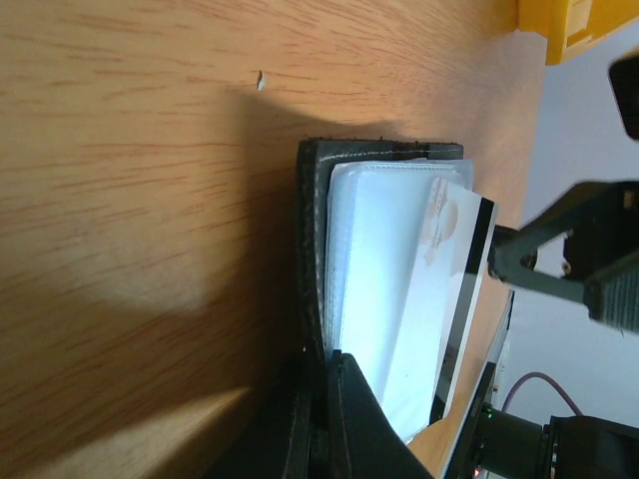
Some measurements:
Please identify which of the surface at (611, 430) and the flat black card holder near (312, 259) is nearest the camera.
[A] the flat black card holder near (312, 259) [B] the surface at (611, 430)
[A] the flat black card holder near (312, 259)
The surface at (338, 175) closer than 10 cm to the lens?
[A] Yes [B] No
[A] Yes
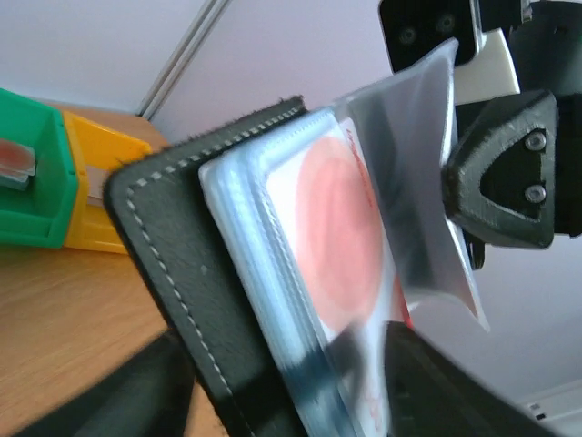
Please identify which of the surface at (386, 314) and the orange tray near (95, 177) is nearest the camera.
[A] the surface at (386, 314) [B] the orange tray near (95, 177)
[A] the surface at (386, 314)
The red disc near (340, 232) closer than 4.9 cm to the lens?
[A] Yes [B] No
[B] No
